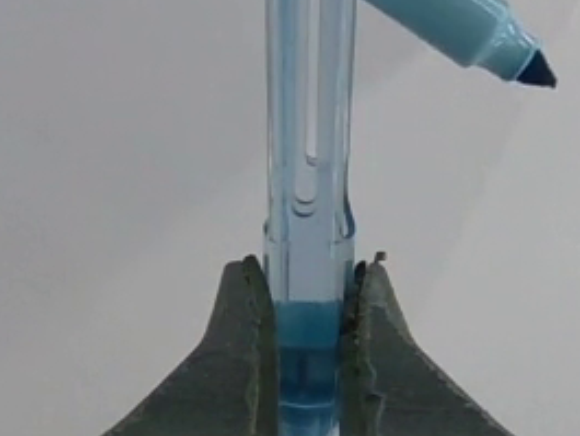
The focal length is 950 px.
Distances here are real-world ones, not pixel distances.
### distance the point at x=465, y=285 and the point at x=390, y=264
roughly 0.066 m

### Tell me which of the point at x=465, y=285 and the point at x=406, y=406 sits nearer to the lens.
The point at x=406, y=406, I think.

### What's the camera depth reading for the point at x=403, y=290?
0.792 m, roughly.

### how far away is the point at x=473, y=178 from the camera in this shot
The point at x=473, y=178 sits about 0.842 m away.

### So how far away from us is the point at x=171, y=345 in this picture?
Roughly 0.748 m from the viewpoint.

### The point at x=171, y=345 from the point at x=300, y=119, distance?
0.644 m

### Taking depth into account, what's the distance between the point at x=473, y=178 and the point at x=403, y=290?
I'd say 0.128 m.

